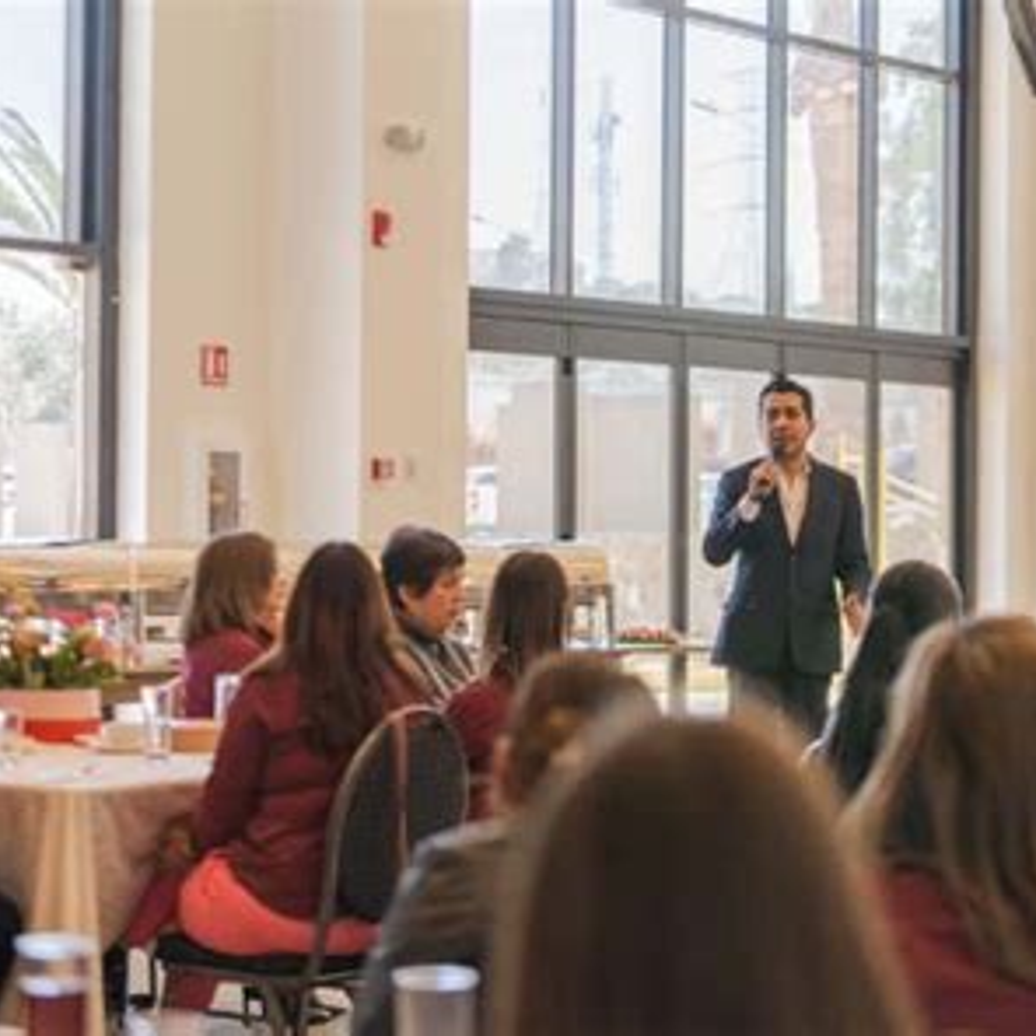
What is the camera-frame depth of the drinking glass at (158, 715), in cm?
454.7
